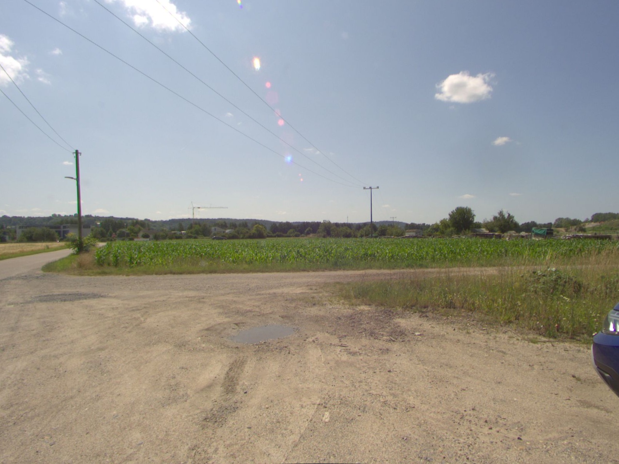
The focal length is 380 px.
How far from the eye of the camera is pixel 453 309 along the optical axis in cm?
717

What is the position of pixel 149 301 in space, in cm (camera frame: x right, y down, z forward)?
(-379, 159, 911)

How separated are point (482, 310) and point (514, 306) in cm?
53

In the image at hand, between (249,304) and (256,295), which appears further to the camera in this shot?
(256,295)

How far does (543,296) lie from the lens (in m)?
6.88

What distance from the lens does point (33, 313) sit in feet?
25.0

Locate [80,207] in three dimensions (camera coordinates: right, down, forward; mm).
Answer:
(-18605, -1883, 31542)

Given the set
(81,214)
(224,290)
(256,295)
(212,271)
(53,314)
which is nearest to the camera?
(53,314)

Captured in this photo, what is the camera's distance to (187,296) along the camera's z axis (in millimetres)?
9568

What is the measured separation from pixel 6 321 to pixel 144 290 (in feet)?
13.9

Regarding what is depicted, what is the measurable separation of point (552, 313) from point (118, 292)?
10258mm

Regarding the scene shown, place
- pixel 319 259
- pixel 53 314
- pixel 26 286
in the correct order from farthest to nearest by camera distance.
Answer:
pixel 319 259 → pixel 26 286 → pixel 53 314

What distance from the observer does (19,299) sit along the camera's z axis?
9.38m

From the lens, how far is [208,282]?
40.5ft

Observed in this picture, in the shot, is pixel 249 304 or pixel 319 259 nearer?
pixel 249 304

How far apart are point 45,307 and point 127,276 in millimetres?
6154

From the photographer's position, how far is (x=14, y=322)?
265 inches

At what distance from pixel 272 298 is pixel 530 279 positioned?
579 centimetres

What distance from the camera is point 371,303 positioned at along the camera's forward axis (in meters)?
8.41

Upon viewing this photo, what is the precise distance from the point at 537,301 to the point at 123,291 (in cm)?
1014

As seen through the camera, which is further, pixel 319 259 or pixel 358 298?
pixel 319 259

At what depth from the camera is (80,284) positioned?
12.2 m

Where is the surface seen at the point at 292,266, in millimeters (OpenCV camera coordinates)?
(-690, 1381, 15568)
